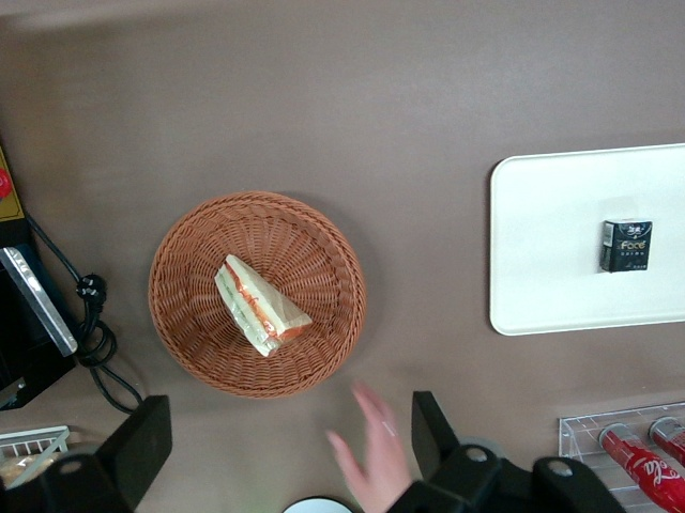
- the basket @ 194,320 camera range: 0.609 meters
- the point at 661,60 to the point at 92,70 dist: 0.750 meters
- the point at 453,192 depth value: 0.584 meters
